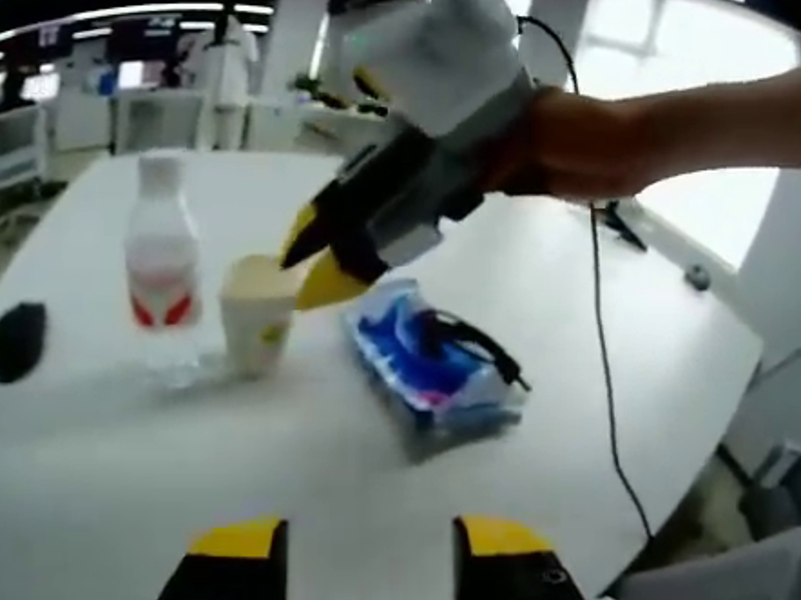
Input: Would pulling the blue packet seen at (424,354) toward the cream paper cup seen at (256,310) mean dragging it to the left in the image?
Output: yes
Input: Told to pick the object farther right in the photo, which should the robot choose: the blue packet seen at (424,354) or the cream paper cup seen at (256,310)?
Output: the blue packet
